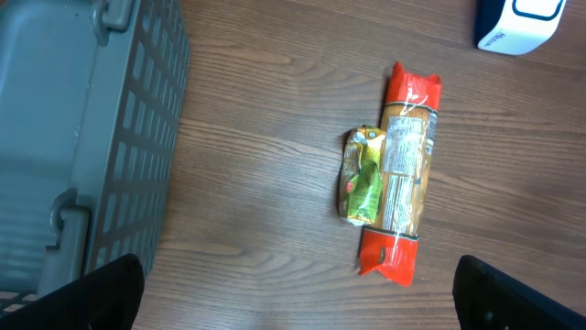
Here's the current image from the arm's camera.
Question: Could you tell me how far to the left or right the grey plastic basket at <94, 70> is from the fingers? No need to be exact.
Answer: Left by 5 inches.

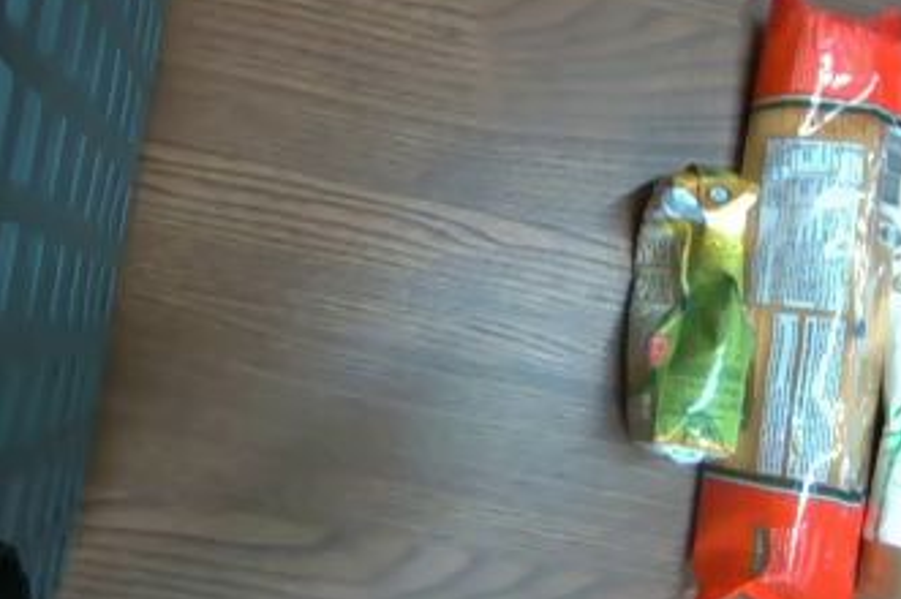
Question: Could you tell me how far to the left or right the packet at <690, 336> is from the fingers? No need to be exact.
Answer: Right by 4 inches.

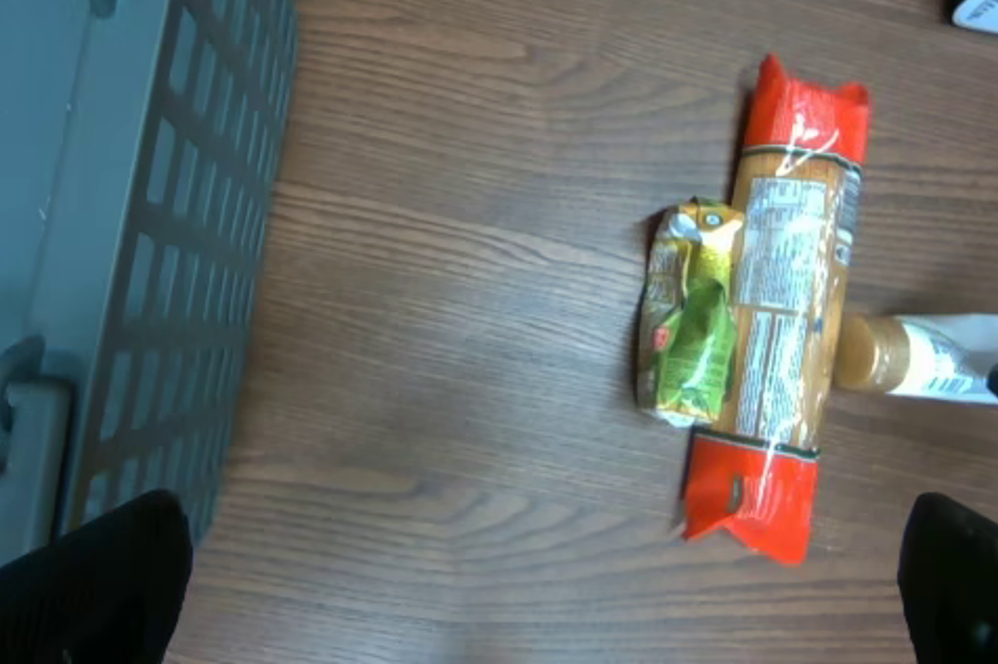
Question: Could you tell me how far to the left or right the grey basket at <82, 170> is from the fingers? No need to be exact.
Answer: Left by 5 inches.

